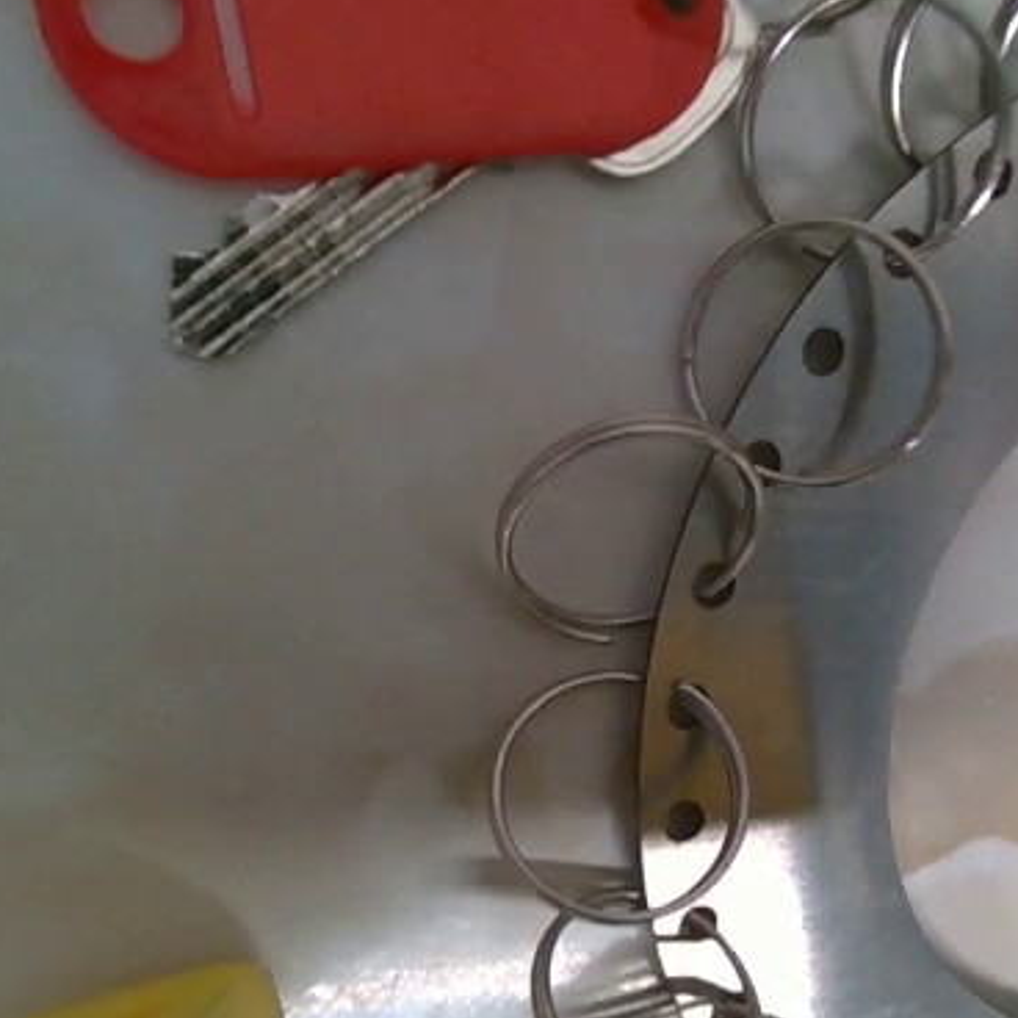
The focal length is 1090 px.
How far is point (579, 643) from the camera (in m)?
0.099
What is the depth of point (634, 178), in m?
0.091
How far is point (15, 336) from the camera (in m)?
0.076
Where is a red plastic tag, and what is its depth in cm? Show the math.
Pixel: (388, 59)
Edge pixels: (59, 67), (709, 67)
Size in pixels = 709 - 59 = 650 px
Real size ≈ 4.7 cm
Distance from the camera = focal length * real size / size in pixels = 1090 * 4.7 / 650 = 7.9 cm
